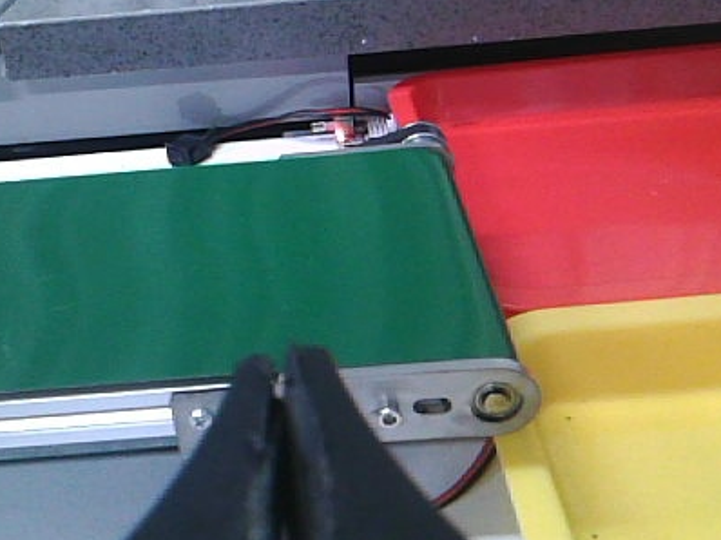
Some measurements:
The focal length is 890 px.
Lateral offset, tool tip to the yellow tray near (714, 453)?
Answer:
6.1 inches right.
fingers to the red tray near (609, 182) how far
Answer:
16.9 inches.
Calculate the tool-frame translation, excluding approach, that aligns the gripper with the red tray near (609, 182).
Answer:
7.2 inches right and 4.2 inches down.
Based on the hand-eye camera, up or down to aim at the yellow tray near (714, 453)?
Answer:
Down.
